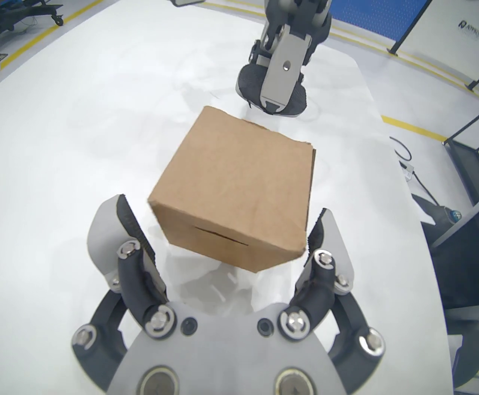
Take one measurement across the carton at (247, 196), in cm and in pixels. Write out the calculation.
True span: about 7.8 cm
Edge pixels: (166, 166), (307, 218)
Span in the image = sqrt((307 - 166)^2 + (218 - 166)^2) = 150 px
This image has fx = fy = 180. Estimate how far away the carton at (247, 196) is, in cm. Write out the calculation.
Distance from the camera = focal length * true span / span in the image = 180 * 7.8 / 150 = 9.4 cm
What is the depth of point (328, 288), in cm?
7.2
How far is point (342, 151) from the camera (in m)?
0.251
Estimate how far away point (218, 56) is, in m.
0.310
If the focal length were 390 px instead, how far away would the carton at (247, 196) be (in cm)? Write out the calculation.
Distance from the camera = focal length * true span / span in the image = 390 * 7.8 / 150 = 20.3 cm
